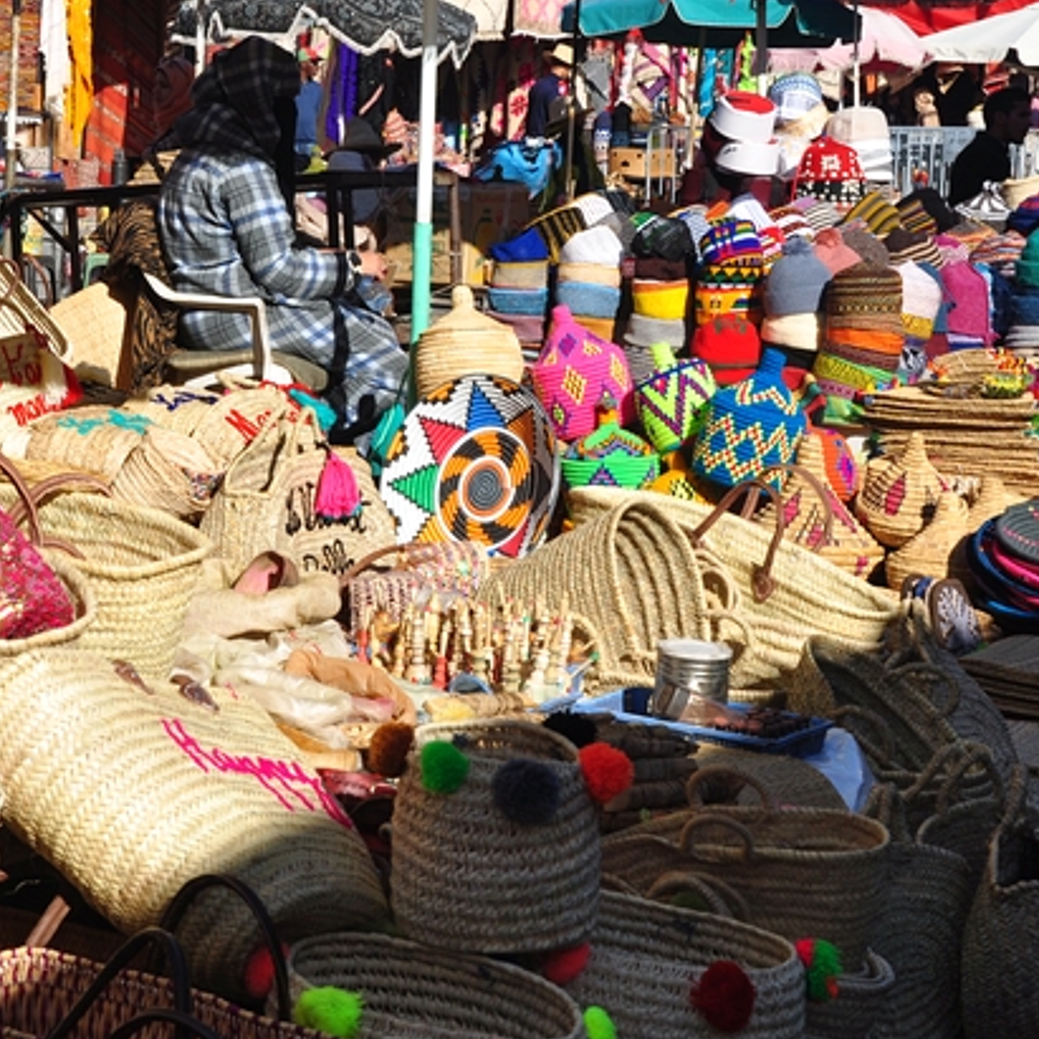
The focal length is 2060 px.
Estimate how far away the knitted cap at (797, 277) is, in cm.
703.5
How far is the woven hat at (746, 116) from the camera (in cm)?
820.3
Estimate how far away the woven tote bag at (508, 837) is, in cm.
274.6
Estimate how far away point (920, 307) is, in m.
7.62
